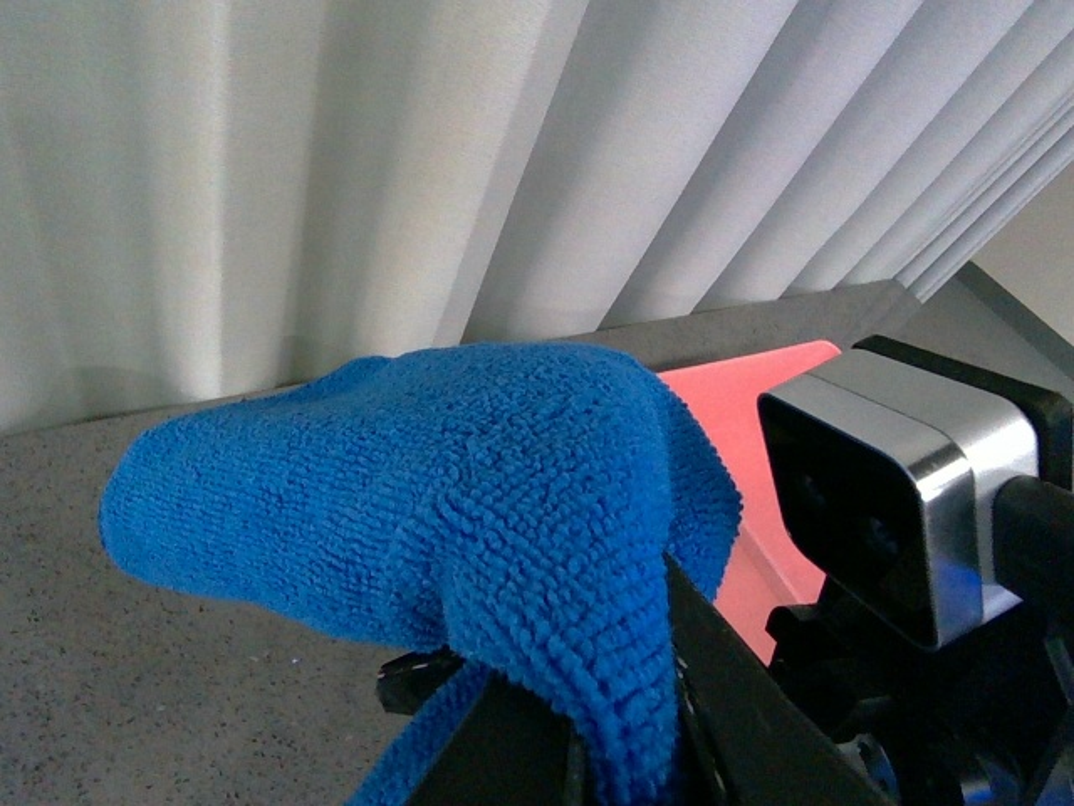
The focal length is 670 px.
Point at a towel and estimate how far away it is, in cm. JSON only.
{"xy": [482, 499], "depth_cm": 8.1}
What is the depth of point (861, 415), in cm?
13.0
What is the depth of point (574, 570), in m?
0.07
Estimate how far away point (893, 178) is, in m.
0.78
